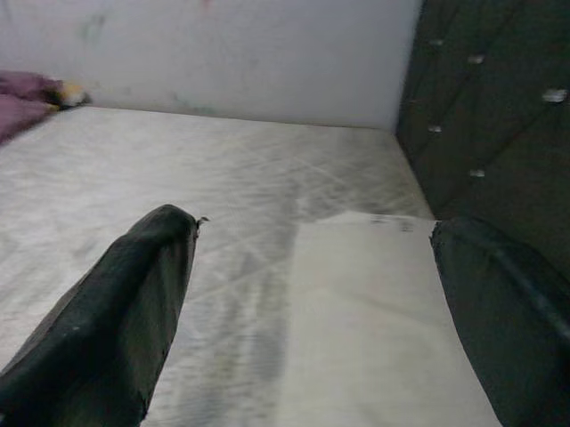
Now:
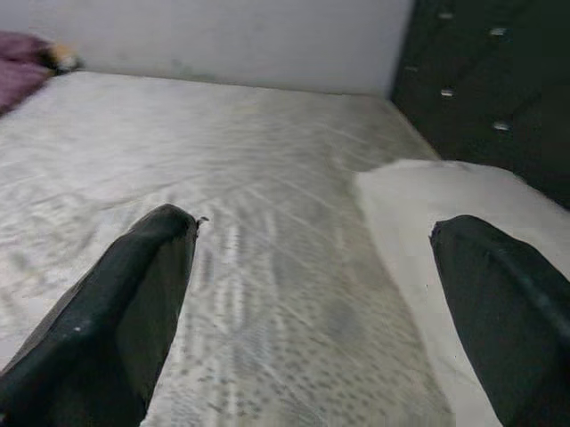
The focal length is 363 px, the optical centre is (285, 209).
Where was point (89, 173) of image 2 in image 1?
[30, 210]
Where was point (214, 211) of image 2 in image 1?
hidden
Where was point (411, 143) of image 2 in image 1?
[400, 185]
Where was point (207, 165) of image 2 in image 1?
[151, 206]
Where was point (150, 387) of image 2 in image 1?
on the gripper
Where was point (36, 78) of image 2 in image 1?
[36, 114]
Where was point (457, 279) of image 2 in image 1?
on the gripper
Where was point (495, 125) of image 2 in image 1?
[471, 171]
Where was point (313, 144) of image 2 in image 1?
[280, 184]
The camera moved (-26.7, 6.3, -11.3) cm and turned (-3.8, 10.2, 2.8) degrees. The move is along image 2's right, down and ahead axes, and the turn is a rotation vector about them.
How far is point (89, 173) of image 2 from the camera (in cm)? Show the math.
Same point in image 1: (30, 210)
Lens distortion: small
Without the rotation = (30, 210) rotated by (3.8, -10.2, -2.8) degrees = (-82, 200)
Parallax in x = -82 − 89 = -171 px
Pixels from centre = -82 − 285 = -367 px
Depth = (focal length × move right − pixels from centre × move ahead) / parallax = (363 × (-26.7) − (-367) × (-11.3)) / (-171) = (-9692.1 − 4147.1) / (-171) = -13839.2 / (-171) = 80.9 cm
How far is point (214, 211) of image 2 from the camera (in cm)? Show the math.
Same point in image 1: hidden, so can't triangulate
Depth by eye ≈ 74.1 cm
